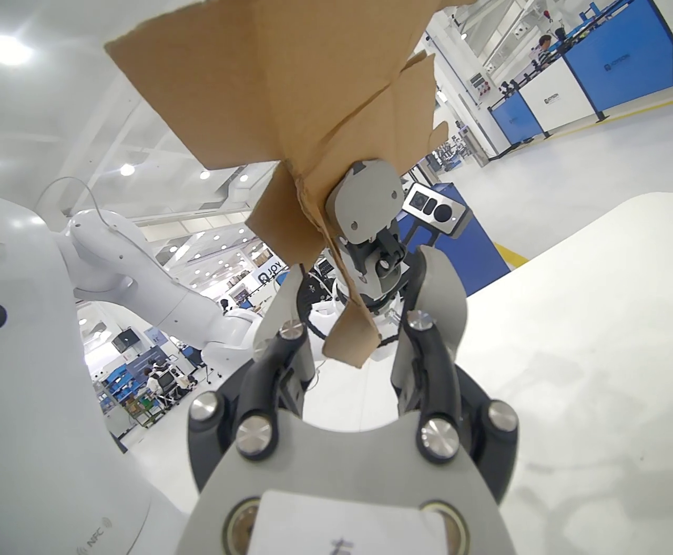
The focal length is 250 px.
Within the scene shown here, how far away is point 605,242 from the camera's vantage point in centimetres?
47.2

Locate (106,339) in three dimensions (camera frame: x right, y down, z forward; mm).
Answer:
(-4842, 1492, 4881)

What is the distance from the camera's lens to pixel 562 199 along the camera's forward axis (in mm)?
2229

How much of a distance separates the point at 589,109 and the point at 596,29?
1028 millimetres

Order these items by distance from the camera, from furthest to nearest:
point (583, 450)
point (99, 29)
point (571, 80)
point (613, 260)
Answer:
point (571, 80) → point (99, 29) → point (613, 260) → point (583, 450)

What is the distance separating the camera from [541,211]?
2322 millimetres

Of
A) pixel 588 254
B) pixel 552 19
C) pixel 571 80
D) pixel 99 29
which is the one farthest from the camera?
pixel 552 19

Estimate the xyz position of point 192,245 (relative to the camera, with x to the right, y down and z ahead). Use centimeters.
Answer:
(-353.8, -50.4, 588.6)

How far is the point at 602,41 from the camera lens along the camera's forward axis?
8.356 ft

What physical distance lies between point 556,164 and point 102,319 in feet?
26.798

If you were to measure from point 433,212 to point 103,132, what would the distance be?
4868 millimetres

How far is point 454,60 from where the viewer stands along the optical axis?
15.069ft

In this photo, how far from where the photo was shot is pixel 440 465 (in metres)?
0.051

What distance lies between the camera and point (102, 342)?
486.3 cm

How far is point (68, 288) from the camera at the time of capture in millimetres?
276

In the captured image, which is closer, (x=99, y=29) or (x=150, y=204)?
(x=99, y=29)

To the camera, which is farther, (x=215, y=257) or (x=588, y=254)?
(x=215, y=257)

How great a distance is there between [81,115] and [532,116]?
265.87 inches

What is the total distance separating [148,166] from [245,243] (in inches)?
102.75

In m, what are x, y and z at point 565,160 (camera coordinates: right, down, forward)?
(2.719, -1.298, 2.951)

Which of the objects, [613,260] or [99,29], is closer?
[613,260]

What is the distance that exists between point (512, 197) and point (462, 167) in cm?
296.8

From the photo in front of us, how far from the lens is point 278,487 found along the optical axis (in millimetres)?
49
